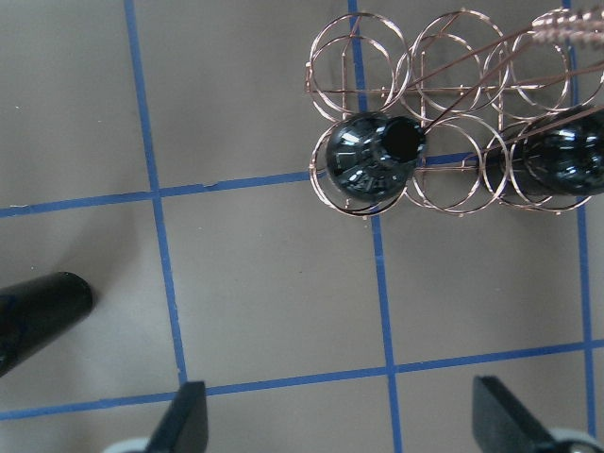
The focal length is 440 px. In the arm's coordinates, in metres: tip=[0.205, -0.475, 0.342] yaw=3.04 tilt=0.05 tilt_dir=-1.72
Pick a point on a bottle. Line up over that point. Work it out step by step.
Bottle: pixel (41, 307)
Spot straight below the gripper: (314, 264)
Offset right in the picture ≈ -0.260 m
Offset up in the picture ≈ -0.024 m
Picture right, in the arm's axes = (cos(yaw), sin(yaw)) = (cos(3.04), sin(3.04)) = (-0.995, 0.101)
Picture up, in the arm's axes = (-sin(yaw), cos(yaw)) = (-0.101, -0.995)
Move = offset right · picture right + offset up · picture up = -0.260 · (-0.995, 0.101) + (-0.024) · (-0.101, -0.995) = (0.261, -0.002) m
Target = tip + move = (0.205, -0.475) + (0.261, -0.002) = (0.466, -0.477) m
Length of the move = √(0.261² + (-0.002)²) = 0.261 m
Lined up before moving (within 0.02 m)? 0.261 ≥ 0.02, so no
